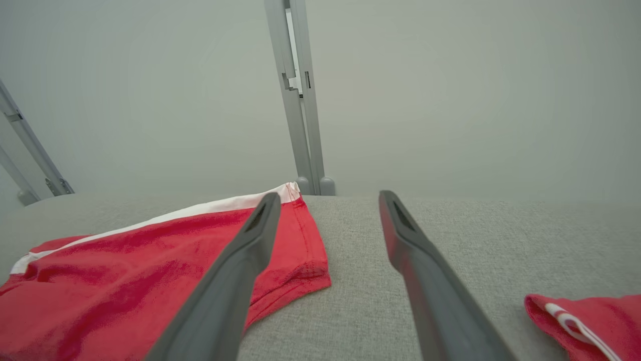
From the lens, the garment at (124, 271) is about 207 millimetres away.
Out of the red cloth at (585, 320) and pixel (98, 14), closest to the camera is the red cloth at (585, 320).
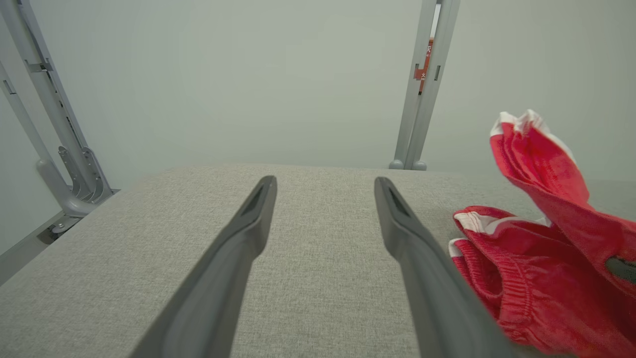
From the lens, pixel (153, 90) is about 657 millimetres away.
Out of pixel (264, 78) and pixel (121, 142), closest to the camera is pixel (264, 78).
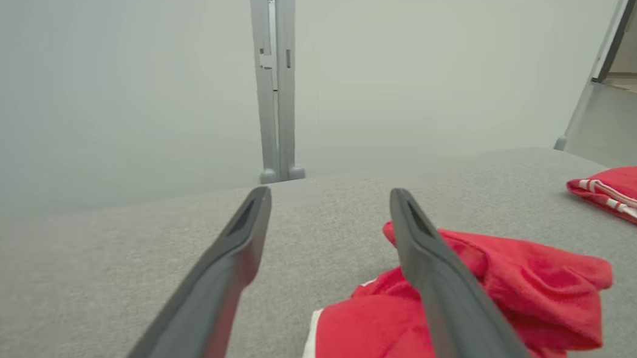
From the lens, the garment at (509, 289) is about 137 millimetres away.
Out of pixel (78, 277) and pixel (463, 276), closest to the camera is pixel (463, 276).
